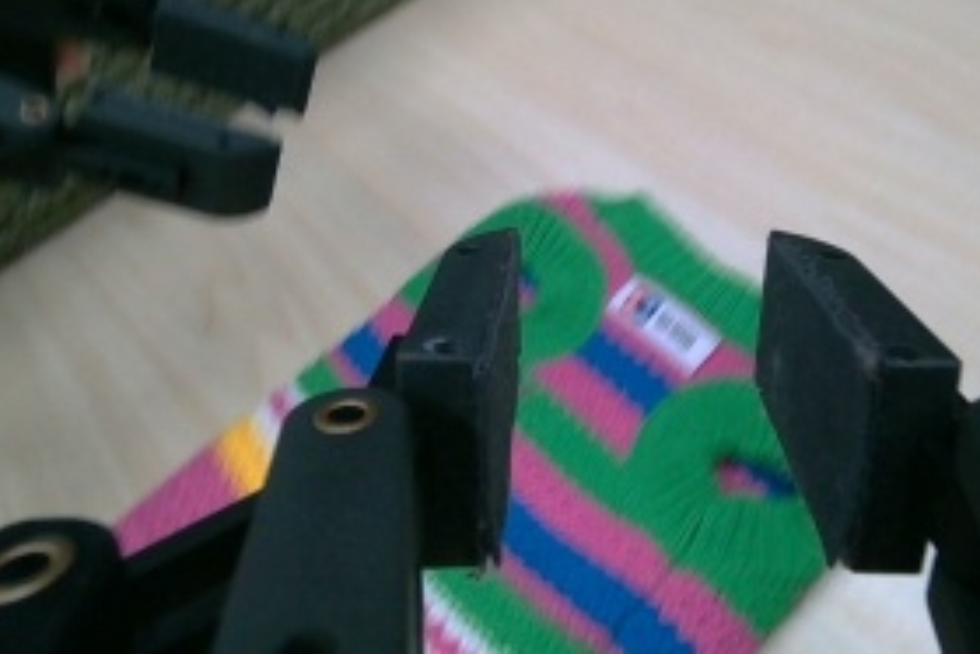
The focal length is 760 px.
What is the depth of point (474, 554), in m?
0.077
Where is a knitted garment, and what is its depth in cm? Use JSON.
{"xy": [663, 557], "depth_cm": 20.3}
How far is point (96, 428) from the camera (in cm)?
27.9
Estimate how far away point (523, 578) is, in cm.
21.0
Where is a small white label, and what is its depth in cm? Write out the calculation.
Location: (666, 323)
Edge pixels: (620, 287), (704, 356)
Apparent size = √((704 - 620)² + (356 - 287)²) = 109 px
Physical size ≈ 3.7 cm
Distance from the camera = focal length × physical size / apparent size = 760 × 3.7 / 109 = 25.8 cm
